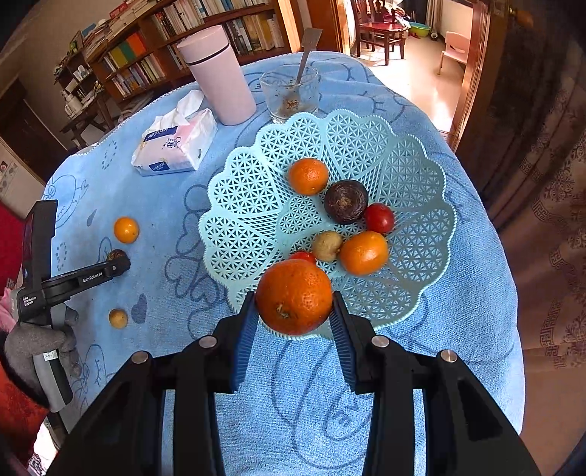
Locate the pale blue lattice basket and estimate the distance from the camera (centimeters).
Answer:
(257,170), 23.7 centimeters

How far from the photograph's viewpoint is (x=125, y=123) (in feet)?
1.273

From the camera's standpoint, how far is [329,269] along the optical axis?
8.21 inches

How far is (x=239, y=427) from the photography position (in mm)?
161

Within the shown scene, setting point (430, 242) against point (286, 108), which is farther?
point (286, 108)

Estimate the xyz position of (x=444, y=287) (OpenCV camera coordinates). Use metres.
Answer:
(0.132, 0.043, 0.167)

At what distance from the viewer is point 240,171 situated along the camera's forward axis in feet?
0.751

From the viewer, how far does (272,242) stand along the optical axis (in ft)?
0.754

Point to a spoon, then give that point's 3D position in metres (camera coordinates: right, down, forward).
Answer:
(304, 57), at (0.016, -0.241, 0.242)

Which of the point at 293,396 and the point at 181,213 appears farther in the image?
the point at 181,213

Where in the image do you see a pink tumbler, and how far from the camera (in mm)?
[219,76], 245 mm

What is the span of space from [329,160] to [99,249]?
0.376 m

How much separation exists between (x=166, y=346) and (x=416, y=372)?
0.243 m

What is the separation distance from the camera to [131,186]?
320mm

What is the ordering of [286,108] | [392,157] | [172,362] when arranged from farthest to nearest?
[286,108] → [392,157] → [172,362]

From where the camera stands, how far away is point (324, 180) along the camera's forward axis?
0.724 feet

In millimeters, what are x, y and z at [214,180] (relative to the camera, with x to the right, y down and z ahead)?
(-76, -56, 210)

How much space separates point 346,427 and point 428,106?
1.980 metres

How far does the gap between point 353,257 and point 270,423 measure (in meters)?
0.167

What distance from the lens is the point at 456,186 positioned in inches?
7.43
